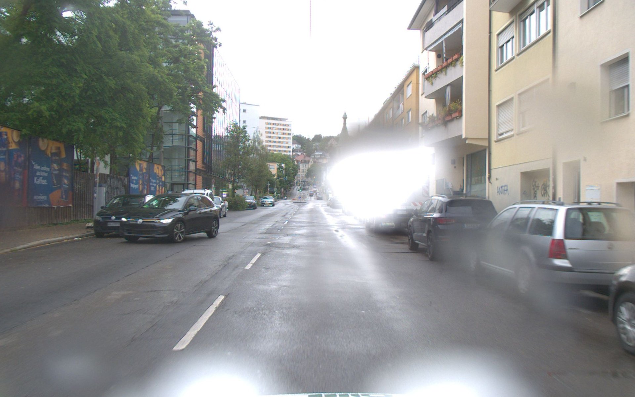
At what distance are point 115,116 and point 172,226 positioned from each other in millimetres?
6939

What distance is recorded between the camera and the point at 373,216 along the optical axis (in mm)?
26036

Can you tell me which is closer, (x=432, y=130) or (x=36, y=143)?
(x=36, y=143)

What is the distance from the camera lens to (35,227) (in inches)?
740

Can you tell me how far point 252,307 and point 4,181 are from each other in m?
14.5

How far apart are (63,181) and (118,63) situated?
17.4 ft

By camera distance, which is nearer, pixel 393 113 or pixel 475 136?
pixel 475 136

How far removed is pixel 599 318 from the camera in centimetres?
689

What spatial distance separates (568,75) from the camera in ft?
53.5

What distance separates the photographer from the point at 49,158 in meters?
21.0

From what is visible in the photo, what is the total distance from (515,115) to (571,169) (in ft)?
16.0

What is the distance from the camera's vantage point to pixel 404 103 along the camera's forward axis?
62.0 metres

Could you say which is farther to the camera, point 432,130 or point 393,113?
point 393,113

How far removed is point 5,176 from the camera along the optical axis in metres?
17.9

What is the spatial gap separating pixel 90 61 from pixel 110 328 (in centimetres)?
1755

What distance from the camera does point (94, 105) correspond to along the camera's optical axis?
981 inches

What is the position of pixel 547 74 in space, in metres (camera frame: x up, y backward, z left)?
(3.89, -18.03, -7.60)

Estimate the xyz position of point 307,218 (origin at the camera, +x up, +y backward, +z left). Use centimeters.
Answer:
(-137, -3251, 91)

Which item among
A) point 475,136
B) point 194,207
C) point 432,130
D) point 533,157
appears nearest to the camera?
point 194,207

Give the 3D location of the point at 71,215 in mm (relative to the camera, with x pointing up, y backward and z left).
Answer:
(-838, -23005, 10806)

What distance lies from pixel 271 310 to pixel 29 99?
1584cm

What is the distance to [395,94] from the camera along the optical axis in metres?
69.9

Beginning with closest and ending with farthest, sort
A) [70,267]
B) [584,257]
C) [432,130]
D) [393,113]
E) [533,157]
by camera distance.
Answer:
[584,257] < [70,267] < [533,157] < [432,130] < [393,113]
